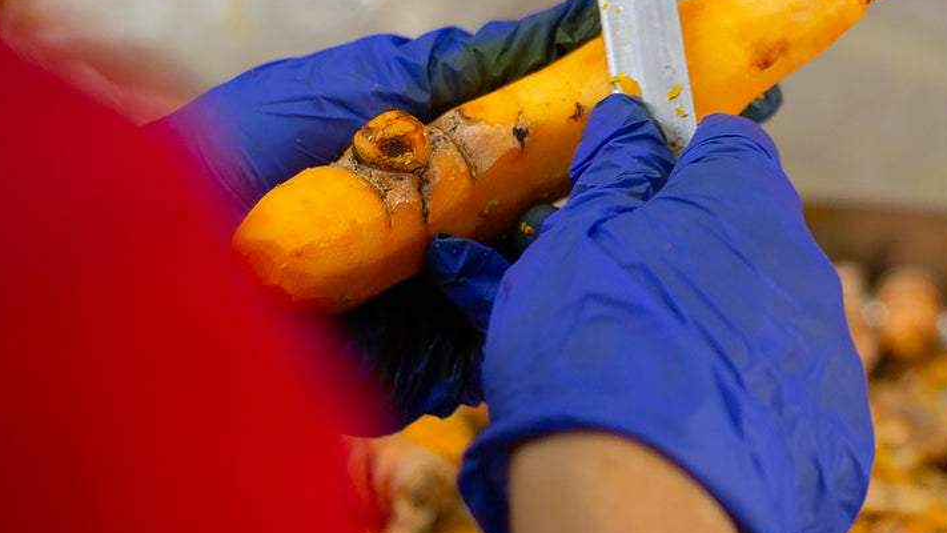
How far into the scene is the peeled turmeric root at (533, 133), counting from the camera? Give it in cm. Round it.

around 42 cm

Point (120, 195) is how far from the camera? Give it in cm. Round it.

around 26 cm

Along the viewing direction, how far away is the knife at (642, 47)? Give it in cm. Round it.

around 40 cm

